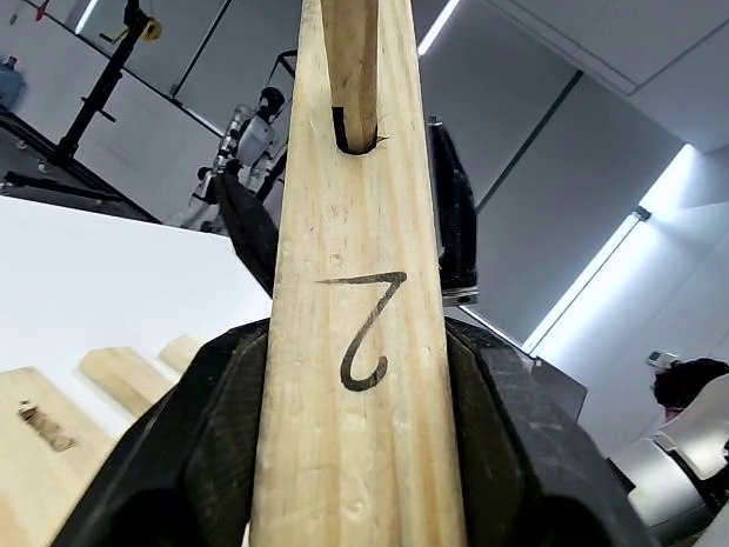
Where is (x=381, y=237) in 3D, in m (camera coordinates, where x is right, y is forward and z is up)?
(0.005, 0.095, 0.010)

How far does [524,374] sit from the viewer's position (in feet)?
0.21

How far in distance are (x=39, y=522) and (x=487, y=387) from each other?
225mm

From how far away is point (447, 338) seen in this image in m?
0.08

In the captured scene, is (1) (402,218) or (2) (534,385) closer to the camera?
(2) (534,385)

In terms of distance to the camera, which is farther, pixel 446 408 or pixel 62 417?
pixel 62 417

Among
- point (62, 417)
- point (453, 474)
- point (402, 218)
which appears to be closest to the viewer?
point (453, 474)

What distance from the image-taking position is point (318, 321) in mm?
84

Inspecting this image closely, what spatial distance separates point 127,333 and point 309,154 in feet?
1.15

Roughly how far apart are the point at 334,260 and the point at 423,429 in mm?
46

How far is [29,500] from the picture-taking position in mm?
166

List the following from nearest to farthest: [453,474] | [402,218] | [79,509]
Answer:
[79,509], [453,474], [402,218]

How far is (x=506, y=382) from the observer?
0.06m

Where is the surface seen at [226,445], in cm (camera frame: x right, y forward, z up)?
(-2.4, 5.9, -2.9)

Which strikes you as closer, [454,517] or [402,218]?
[454,517]

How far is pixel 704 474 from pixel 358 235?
318 millimetres

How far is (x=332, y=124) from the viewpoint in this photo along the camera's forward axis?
0.11m

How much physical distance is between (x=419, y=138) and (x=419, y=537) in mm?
100

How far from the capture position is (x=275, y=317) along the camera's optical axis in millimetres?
84

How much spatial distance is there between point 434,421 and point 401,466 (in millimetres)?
11

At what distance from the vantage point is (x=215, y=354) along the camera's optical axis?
0.229 feet

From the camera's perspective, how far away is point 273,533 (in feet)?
0.20

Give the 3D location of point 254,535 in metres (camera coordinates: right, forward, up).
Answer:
(-0.020, 0.063, -0.048)
